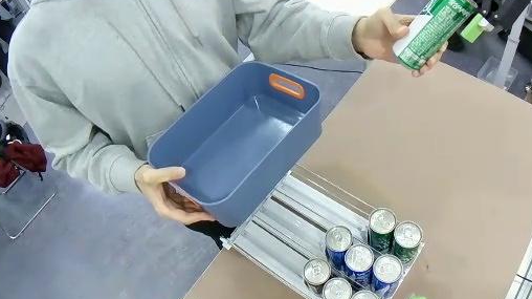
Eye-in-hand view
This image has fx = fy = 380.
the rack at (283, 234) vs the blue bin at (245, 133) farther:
rack
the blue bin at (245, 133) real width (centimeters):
29
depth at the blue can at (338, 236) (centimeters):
68
